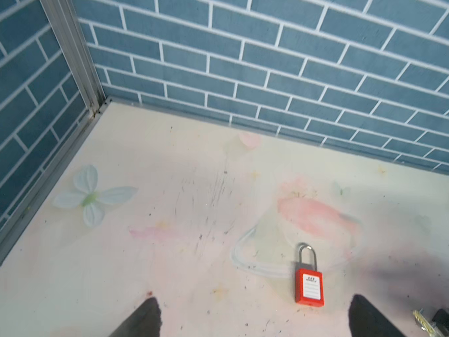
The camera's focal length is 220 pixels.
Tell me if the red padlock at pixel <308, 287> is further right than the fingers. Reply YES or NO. YES
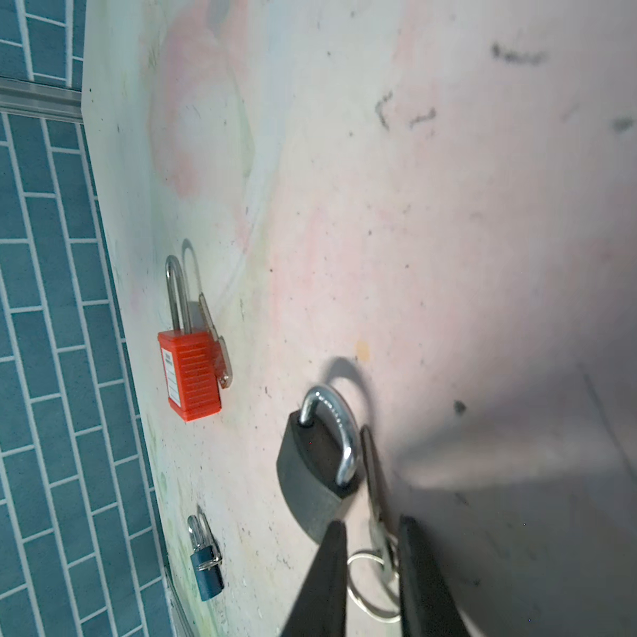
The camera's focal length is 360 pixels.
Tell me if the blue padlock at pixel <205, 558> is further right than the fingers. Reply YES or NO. NO
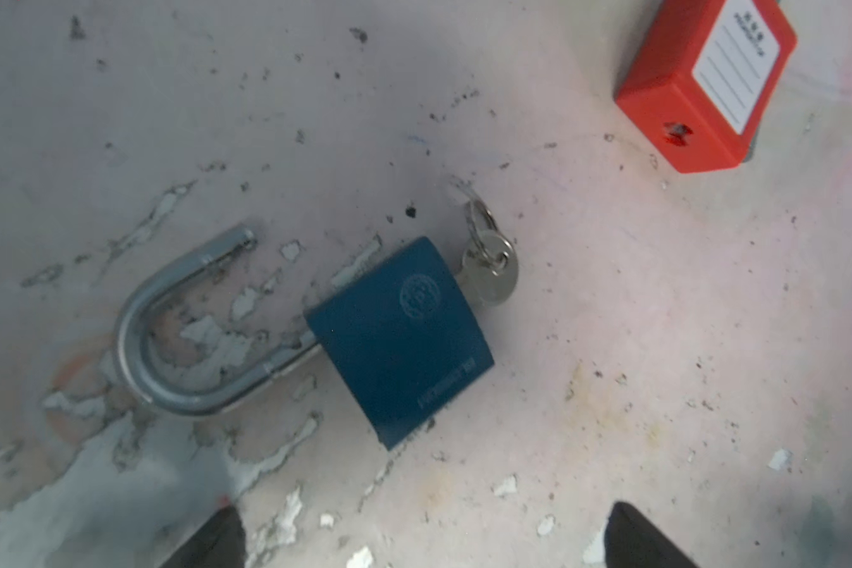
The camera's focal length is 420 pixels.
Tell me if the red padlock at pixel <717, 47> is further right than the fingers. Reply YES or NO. YES
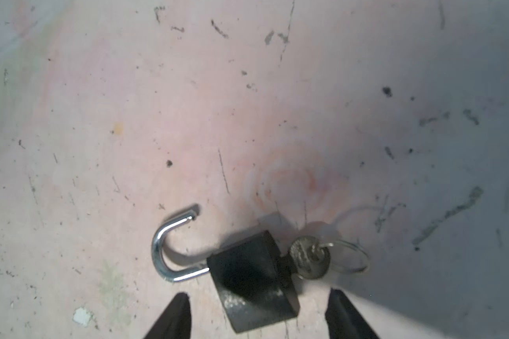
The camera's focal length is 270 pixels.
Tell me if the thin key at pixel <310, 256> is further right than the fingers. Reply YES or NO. YES
